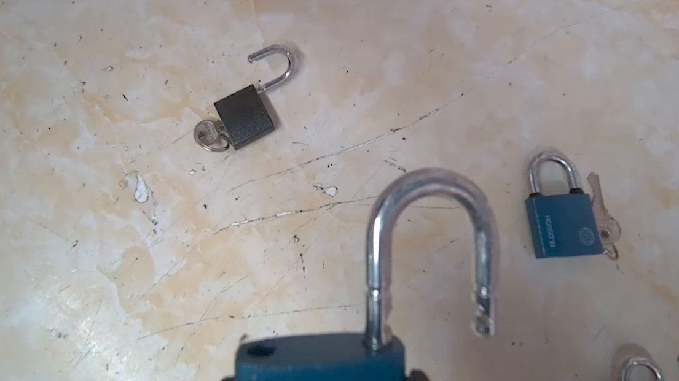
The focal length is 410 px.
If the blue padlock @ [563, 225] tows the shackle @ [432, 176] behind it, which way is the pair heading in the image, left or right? right
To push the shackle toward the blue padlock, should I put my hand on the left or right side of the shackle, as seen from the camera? left
